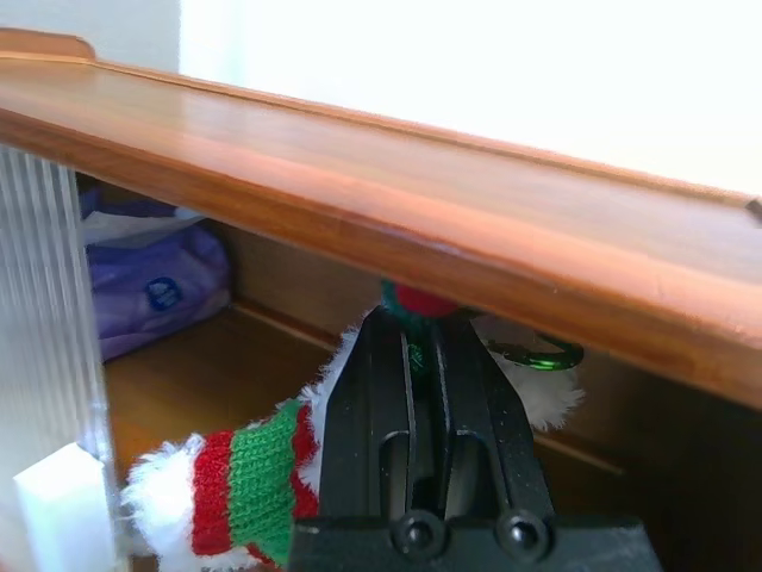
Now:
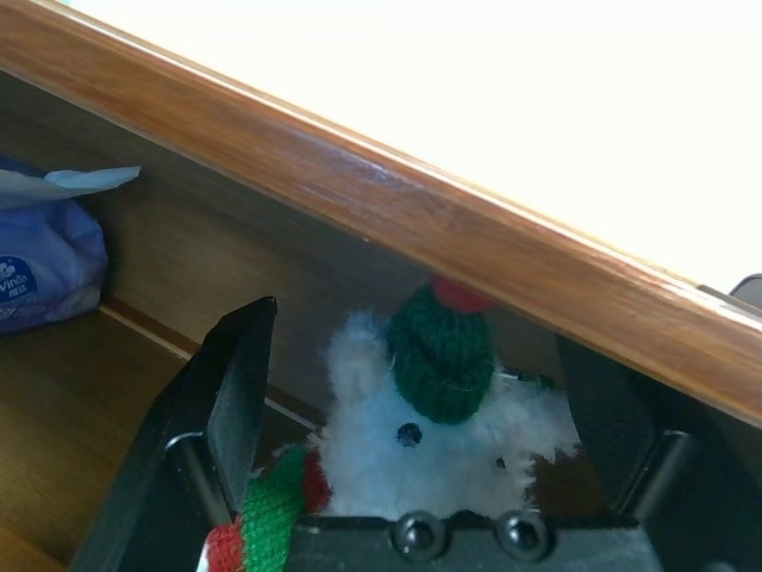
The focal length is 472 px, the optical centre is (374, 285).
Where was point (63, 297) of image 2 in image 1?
[203, 300]
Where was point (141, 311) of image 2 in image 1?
[261, 303]
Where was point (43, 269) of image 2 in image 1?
[185, 283]
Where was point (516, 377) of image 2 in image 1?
moved
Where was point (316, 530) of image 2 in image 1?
on the gripper
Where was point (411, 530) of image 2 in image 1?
on the gripper
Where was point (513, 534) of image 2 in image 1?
on the gripper
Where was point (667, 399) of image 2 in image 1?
on the gripper
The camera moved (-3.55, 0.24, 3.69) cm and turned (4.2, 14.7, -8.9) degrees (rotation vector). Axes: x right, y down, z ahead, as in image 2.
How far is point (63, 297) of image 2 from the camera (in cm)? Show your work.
Match in image 1: (203, 300)
Lens distortion: small
With the camera's turn undone = (203, 300) rotated by (-4.2, -14.7, 8.9) degrees = (45, 298)
Shift in x = 45 - 63 = -18 px
Pixels from centre = 45 - 374 = -329 px
Depth = (focal length · move right - pixels from centre · move ahead) / shift = (472 · (-3.55) - (-329) · 3.69) / (-18) = (-1675.6 - (-1214.01)) / (-18) = -461.59 / (-18) = 25.6 cm
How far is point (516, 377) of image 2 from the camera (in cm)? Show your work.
Match in image 1: it moved, so can't triangulate
Depth by eye ≈ 13.9 cm
